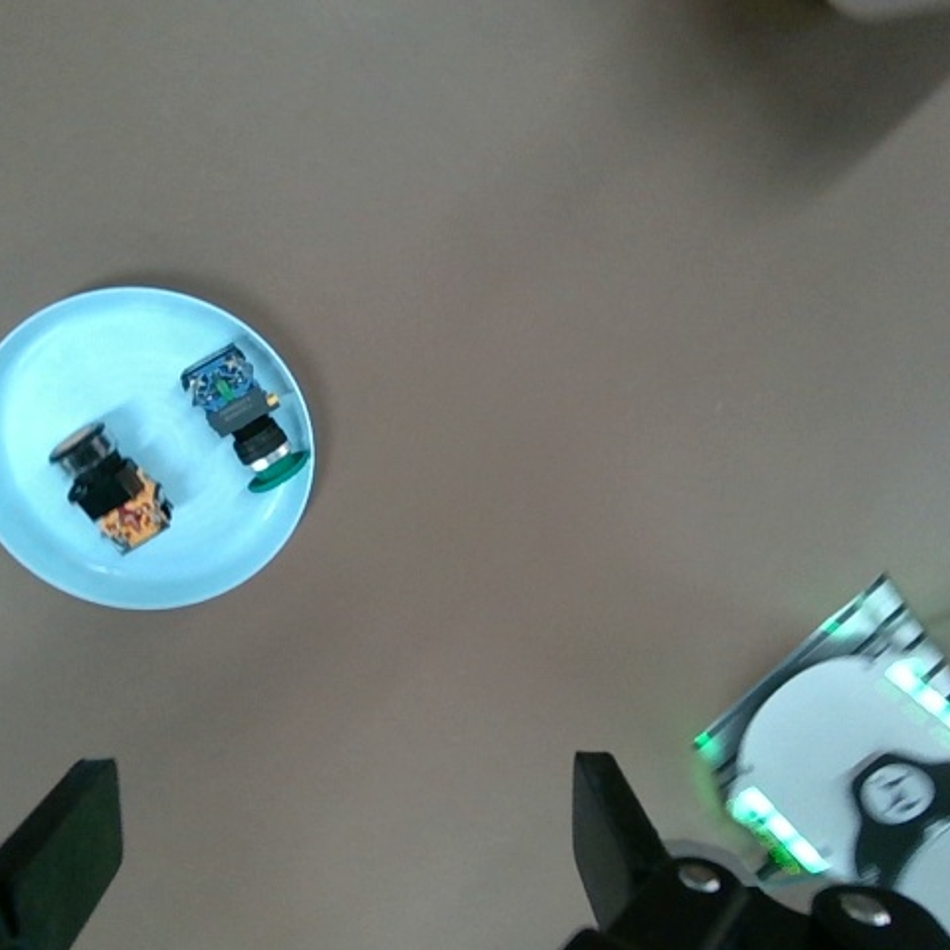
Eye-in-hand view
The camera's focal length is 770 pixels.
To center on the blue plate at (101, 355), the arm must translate left.
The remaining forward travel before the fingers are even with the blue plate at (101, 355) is 262 mm.
